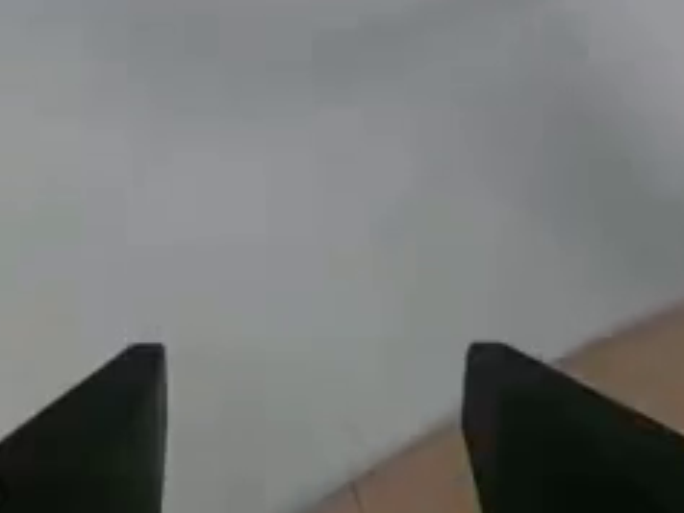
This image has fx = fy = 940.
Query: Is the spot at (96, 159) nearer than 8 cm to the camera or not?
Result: no
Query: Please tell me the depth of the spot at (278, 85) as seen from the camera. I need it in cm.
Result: about 14.8 cm
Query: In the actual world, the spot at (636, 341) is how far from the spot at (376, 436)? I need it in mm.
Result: about 40 mm
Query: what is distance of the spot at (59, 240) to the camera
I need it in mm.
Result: about 149 mm
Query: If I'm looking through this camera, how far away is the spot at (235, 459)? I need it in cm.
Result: about 14.5 cm
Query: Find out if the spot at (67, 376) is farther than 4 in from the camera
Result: yes
